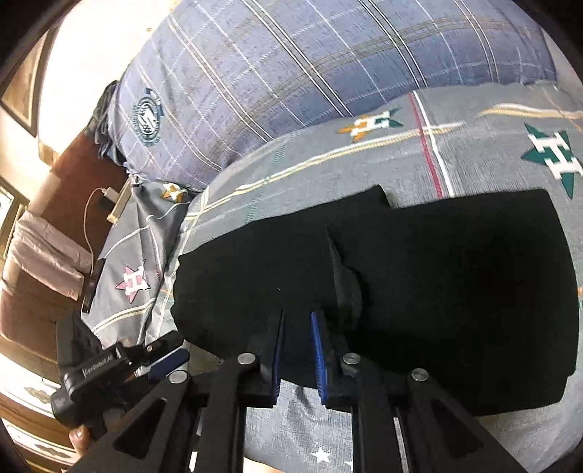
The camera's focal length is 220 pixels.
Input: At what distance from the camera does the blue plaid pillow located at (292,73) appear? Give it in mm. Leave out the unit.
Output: 275
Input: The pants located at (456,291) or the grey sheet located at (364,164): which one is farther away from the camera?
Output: grey sheet
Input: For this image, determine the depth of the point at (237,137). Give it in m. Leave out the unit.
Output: 0.393
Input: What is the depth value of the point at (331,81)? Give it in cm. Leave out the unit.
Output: 27.3
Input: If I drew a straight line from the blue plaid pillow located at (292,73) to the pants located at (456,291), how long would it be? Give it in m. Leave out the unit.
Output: 0.373
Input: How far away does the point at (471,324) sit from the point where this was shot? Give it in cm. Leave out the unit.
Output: 9.2
